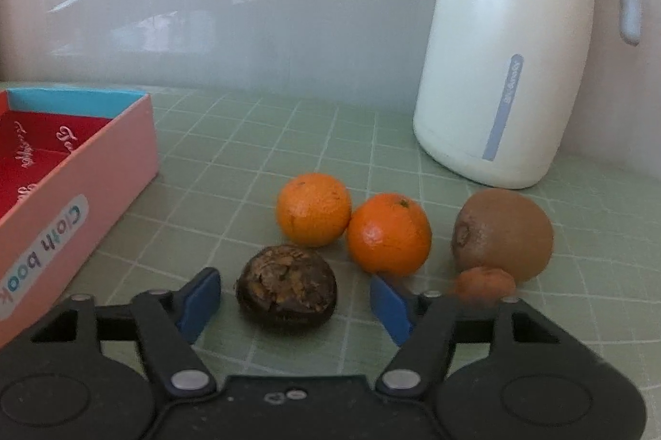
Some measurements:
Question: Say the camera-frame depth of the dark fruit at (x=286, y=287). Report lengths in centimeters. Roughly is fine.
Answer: The dark fruit at (x=286, y=287) sits about 14 cm away.

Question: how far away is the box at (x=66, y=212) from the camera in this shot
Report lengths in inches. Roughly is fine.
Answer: It's roughly 6 in from the lens.

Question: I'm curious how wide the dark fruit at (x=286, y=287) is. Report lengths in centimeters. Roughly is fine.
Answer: 4 cm wide.

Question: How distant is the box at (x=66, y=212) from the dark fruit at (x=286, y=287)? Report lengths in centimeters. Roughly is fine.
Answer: approx 11 cm

